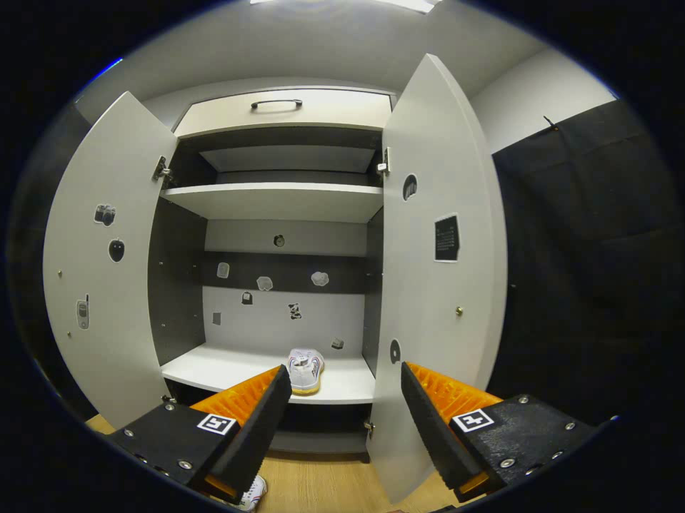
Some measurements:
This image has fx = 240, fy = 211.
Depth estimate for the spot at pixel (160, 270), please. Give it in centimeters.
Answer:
Relative to the camera, the spot at pixel (160, 270) sits at a depth of 39.8 cm.
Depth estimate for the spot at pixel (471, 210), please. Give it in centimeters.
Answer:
Relative to the camera, the spot at pixel (471, 210) sits at a depth of 14.6 cm.
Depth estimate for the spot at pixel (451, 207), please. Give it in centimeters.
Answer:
Relative to the camera, the spot at pixel (451, 207) sits at a depth of 17.4 cm.
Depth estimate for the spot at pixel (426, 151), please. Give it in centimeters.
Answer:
Relative to the camera, the spot at pixel (426, 151) sits at a depth of 21.8 cm.
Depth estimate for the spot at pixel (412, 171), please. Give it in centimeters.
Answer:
Relative to the camera, the spot at pixel (412, 171) sits at a depth of 26.2 cm.
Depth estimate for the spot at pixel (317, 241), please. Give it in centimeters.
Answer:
Relative to the camera, the spot at pixel (317, 241) sits at a depth of 66.6 cm.
